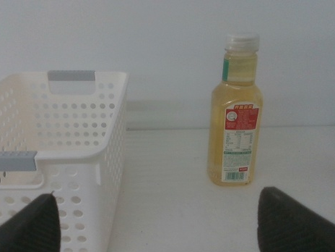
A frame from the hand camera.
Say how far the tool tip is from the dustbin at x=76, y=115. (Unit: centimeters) That's about 42.2 cm.
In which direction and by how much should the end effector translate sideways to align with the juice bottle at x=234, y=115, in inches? Around 4.1 in right.
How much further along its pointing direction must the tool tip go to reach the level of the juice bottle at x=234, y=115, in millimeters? 288 mm.
